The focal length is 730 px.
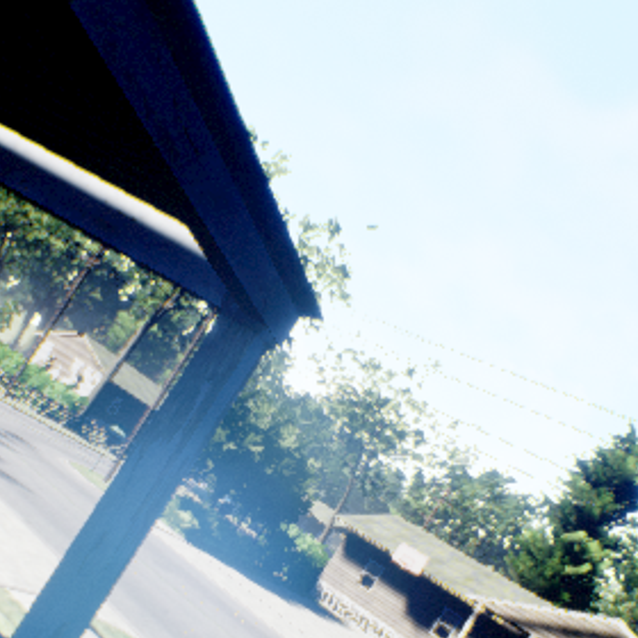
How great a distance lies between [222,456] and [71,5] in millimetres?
29723

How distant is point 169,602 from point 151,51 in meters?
16.0

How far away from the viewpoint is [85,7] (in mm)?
1943

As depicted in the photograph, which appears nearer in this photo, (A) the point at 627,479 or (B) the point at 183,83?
(B) the point at 183,83

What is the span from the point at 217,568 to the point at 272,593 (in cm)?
409

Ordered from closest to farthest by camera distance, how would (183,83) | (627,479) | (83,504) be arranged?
(183,83), (83,504), (627,479)

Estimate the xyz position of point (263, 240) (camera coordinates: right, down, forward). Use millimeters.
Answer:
(-246, -303, 3291)

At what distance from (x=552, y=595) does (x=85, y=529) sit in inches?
1860

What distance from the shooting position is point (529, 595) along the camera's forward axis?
38019 millimetres

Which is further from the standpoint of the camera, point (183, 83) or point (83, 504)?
point (83, 504)

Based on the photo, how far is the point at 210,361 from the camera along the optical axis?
3.79 m

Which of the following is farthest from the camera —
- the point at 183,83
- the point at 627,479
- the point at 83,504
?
the point at 627,479

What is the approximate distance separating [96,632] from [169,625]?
373 centimetres

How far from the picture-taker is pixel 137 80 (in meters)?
2.21

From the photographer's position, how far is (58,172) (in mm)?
4539

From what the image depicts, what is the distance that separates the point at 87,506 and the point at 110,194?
1976 cm

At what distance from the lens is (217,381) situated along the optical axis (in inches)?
147

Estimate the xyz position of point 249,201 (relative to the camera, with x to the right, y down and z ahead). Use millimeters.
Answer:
(-277, -422, 3012)

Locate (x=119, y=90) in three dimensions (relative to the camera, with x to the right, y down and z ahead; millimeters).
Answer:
(-555, -600, 2175)

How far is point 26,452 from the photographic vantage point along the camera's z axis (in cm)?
2539

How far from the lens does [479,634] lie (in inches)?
1329

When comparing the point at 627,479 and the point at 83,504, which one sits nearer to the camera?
the point at 83,504

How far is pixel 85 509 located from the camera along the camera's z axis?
70.2ft
